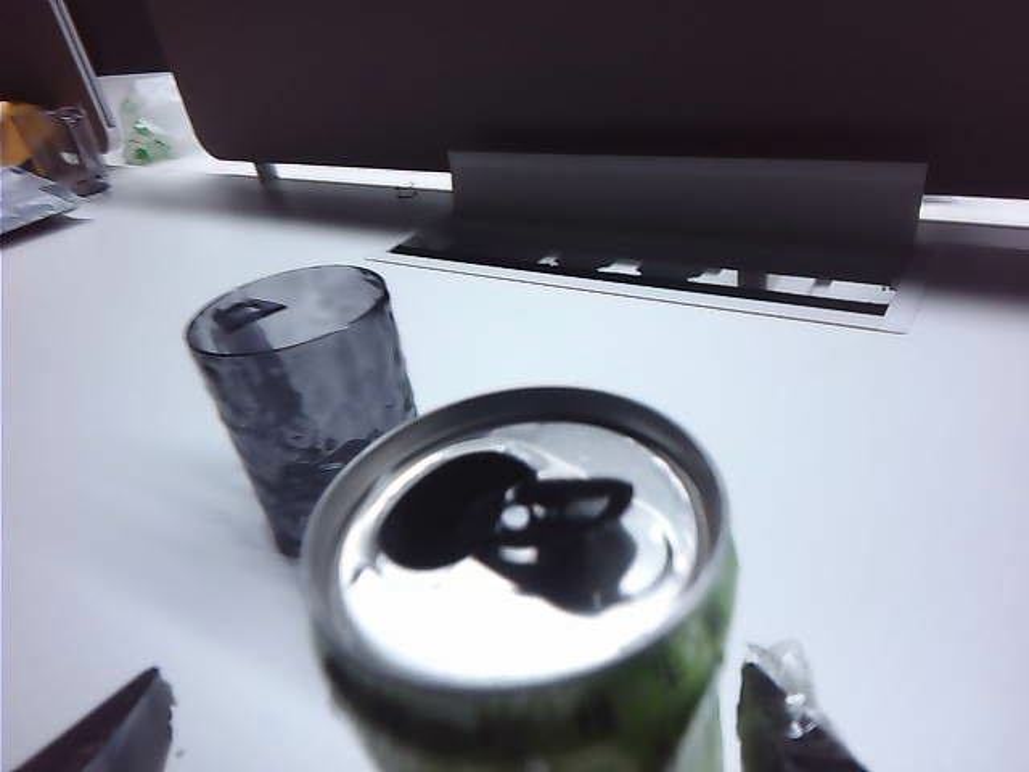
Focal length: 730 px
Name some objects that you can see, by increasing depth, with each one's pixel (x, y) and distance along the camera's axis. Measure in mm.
1. gray glass cup: [303, 369], 254 mm
2. black monitor: [399, 84], 660 mm
3. gray glass cup: [65, 148], 899 mm
4. black monitor: [44, 61], 966 mm
5. clear plastic wrapper: [155, 127], 1008 mm

